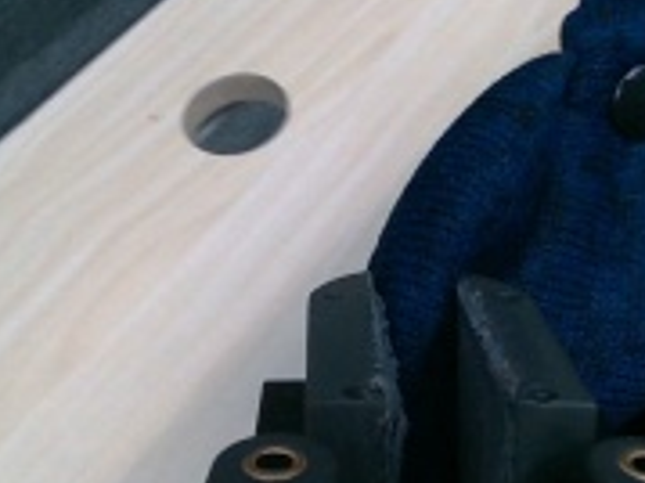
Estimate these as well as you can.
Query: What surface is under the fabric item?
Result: A light wooden board
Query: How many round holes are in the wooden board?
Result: One hole
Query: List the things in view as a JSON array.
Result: ["wooden board with a round hole", "dark blue knitted fabric item", "dark button", "gripper fingers"]
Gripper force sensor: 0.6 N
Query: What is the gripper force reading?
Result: The gripper force sensor reads 0.6 N.
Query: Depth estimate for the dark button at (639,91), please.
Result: 116mm
